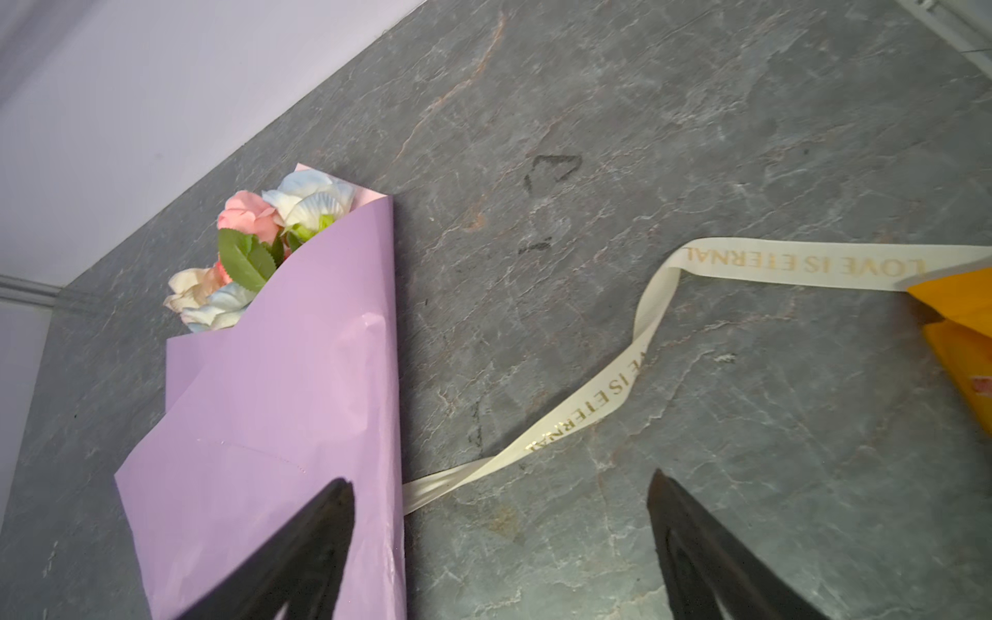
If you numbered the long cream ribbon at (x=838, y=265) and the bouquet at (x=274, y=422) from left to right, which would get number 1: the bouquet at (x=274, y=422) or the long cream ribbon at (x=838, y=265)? The bouquet.
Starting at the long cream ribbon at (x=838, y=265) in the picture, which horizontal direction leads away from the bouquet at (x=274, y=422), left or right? Right.
